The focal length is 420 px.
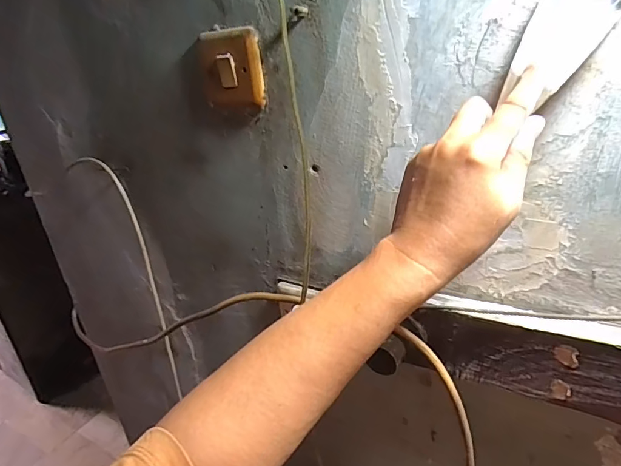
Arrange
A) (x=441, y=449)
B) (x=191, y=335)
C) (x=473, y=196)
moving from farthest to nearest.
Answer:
1. (x=191, y=335)
2. (x=441, y=449)
3. (x=473, y=196)

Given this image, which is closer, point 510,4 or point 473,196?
point 473,196

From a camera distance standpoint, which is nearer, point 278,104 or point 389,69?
point 389,69

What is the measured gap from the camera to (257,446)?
27.9 centimetres

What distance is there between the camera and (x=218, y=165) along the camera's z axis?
0.554 metres

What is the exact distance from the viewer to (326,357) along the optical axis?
28.7 cm

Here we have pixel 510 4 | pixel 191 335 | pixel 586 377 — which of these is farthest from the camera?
pixel 191 335

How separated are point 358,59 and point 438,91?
80 millimetres

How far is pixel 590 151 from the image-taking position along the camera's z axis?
1.049 ft

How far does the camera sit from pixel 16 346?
2368 millimetres

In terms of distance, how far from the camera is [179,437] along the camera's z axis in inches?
10.96

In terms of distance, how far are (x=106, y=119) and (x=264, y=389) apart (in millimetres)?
532

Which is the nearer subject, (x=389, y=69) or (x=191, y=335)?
(x=389, y=69)

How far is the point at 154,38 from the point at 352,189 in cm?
32.4

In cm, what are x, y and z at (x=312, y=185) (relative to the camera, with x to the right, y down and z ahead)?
(0.2, -5.4, 47.6)

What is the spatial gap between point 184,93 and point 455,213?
0.388m

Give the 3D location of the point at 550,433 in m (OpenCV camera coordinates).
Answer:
(0.250, 0.209, 0.438)

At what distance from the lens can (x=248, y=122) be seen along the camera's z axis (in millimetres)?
486

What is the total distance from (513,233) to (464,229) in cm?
12.0

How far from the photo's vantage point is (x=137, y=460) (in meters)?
0.269

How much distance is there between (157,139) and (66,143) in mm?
230

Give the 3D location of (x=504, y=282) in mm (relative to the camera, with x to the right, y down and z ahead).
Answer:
(183, 46, 396)

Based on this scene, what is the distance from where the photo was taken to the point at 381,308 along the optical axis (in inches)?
11.26
